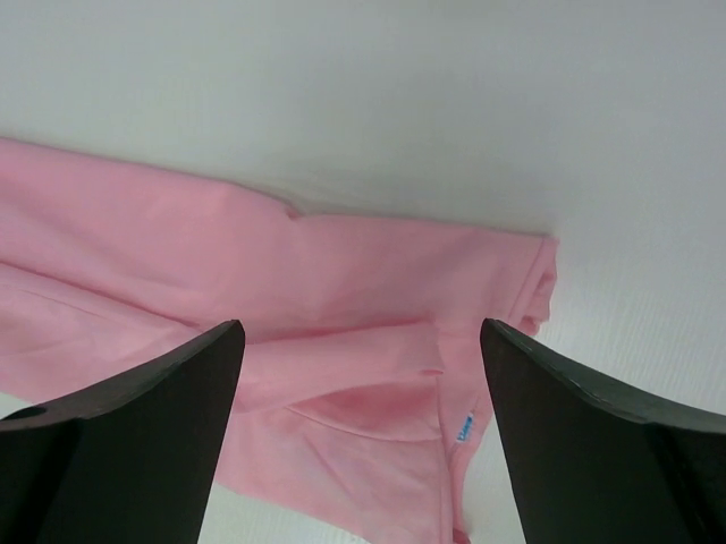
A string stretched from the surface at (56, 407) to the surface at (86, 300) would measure 32.2 cm.
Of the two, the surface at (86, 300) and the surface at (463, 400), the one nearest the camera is the surface at (463, 400).
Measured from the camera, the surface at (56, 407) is 7.8 cm away.
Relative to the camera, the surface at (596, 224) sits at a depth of 29.0 cm.
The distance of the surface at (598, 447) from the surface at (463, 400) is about 23.8 cm.
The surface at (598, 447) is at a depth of 7.6 cm.
